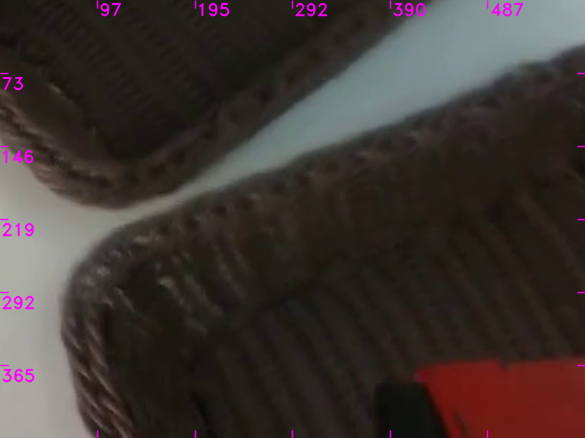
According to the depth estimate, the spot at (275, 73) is 0.339 m from the camera.
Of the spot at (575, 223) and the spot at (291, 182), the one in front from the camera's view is the spot at (291, 182).
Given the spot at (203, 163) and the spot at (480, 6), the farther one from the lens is the spot at (480, 6).
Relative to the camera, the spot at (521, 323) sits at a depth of 0.358 m.
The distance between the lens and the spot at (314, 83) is 0.340 m.
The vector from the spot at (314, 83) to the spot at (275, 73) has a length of 0.016 m.
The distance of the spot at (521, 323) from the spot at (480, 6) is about 0.172 m.
